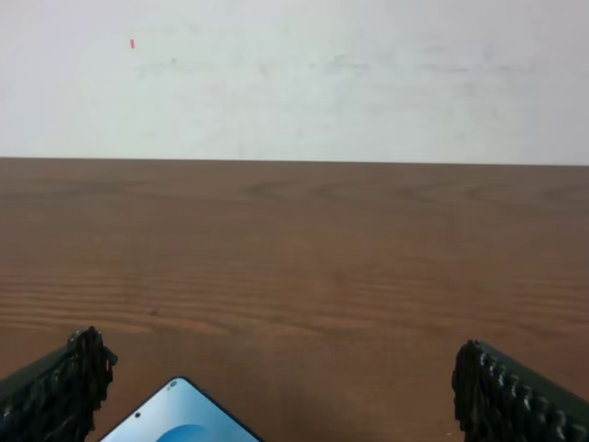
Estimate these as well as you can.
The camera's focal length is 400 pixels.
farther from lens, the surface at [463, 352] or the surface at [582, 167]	the surface at [582, 167]
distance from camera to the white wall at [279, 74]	555 millimeters
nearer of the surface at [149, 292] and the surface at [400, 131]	the surface at [149, 292]
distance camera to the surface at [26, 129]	586 millimeters
